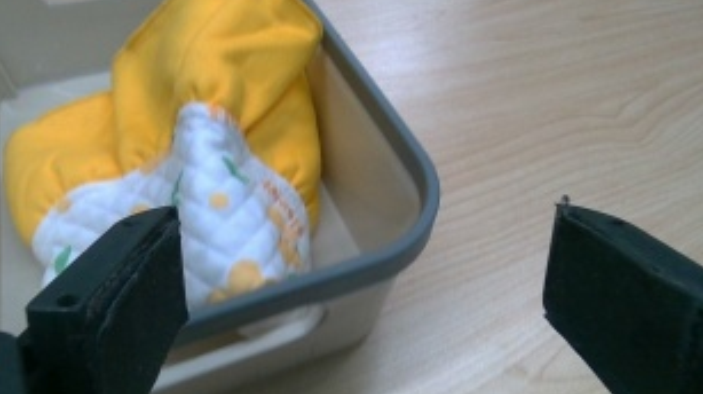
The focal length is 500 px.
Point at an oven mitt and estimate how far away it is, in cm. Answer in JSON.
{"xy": [193, 140], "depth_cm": 19.1}
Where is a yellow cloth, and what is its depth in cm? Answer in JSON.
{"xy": [220, 49], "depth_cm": 20.4}
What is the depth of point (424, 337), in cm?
23.7
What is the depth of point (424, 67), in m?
0.370
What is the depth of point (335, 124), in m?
0.249
